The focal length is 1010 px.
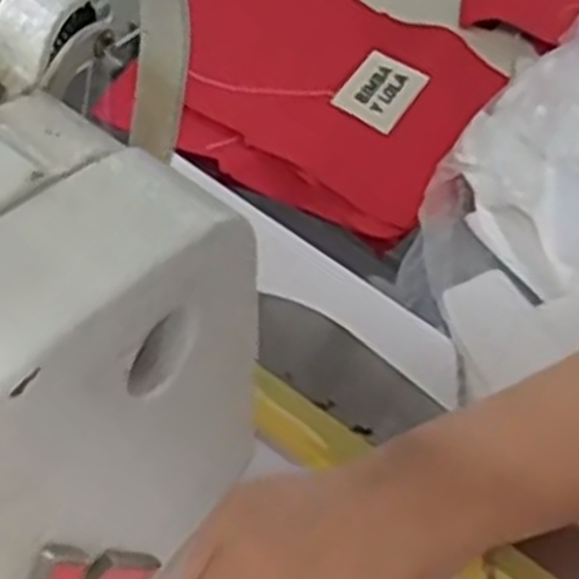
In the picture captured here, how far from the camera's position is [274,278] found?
44.9 centimetres

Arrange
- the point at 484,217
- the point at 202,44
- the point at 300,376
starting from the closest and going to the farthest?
the point at 300,376, the point at 484,217, the point at 202,44

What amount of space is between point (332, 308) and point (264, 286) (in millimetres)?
31

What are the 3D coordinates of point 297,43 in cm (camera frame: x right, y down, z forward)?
(0.4, -13.5, 54.2)

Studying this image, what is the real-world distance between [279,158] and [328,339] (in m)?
0.10

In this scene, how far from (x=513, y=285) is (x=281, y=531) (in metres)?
0.18

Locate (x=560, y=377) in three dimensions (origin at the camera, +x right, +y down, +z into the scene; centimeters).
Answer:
(9.8, 3.2, 36.8)

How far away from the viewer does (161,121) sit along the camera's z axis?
0.604 feet

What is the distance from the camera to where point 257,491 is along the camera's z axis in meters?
0.34

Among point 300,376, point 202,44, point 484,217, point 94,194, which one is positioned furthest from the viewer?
point 202,44

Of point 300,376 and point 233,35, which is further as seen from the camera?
point 233,35

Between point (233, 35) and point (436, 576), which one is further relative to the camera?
point (233, 35)

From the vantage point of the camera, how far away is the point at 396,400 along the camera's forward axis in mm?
421

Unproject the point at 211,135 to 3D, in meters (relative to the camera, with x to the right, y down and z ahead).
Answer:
(-0.039, -0.076, 0.492)

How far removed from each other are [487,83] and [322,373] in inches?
8.73

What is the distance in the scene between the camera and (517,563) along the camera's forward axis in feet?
1.26

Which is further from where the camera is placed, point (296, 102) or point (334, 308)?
point (296, 102)

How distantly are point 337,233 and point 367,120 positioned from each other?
0.07 meters

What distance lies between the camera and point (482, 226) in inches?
18.64

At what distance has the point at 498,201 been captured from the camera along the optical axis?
1.549 ft

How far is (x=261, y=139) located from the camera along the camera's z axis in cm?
49.3

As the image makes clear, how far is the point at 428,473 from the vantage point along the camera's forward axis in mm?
353

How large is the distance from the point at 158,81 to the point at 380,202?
309 millimetres
